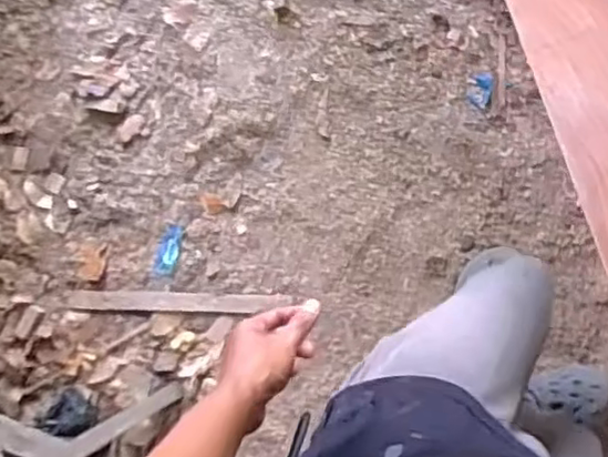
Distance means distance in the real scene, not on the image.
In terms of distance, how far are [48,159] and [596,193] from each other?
55.18 inches

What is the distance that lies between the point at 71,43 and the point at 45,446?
88.3 centimetres

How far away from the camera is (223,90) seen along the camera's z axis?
158.6 centimetres

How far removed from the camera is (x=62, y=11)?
170.8cm

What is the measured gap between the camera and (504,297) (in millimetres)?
727

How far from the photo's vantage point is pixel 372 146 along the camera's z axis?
1458 millimetres

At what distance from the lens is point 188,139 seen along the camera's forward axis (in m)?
1.623

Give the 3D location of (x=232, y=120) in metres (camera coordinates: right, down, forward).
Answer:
(-0.150, -0.250, 1.580)

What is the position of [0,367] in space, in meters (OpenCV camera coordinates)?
(-0.634, 0.284, 1.779)

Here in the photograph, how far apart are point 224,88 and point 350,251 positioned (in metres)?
0.471

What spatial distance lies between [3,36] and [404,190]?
1.030 metres

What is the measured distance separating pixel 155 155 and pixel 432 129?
2.110 ft

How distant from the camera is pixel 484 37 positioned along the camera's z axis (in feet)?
4.462

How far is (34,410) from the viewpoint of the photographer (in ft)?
5.702

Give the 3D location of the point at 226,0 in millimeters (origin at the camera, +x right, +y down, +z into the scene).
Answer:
(-170, -524, 1567)

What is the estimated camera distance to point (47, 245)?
1.742 metres

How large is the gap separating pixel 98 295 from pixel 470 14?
3.396 feet

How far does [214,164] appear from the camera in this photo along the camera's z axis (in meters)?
1.605
